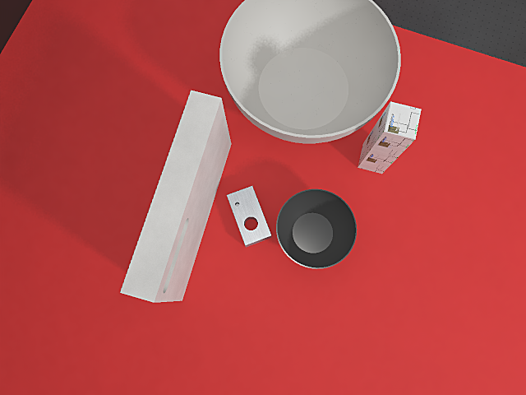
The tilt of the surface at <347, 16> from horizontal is 66°.
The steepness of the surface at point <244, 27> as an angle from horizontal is 70°.
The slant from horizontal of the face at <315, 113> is 0°.
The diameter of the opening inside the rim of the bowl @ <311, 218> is 3.7 in.
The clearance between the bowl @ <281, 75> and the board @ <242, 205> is 2.7 in.
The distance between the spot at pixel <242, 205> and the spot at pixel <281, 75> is 7.8 in.
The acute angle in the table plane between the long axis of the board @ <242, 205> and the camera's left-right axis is 69°.
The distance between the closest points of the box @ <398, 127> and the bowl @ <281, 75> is 0.2 in.
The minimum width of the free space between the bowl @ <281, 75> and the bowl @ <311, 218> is 2.2 in.
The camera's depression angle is 76°.
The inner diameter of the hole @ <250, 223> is 0.7 in.
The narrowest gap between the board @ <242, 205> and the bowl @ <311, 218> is 0.5 in.
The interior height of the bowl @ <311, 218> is 1.5 in.
